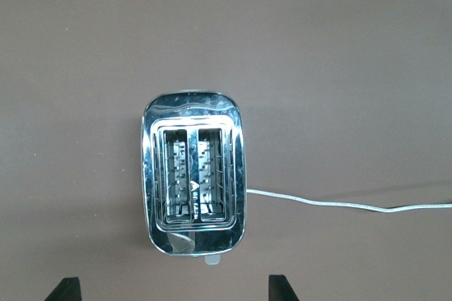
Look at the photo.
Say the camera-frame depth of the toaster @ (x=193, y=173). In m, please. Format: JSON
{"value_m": 0.478}
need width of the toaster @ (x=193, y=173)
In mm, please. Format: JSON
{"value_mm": 154}
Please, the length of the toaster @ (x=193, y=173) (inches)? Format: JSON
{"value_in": 9.8}
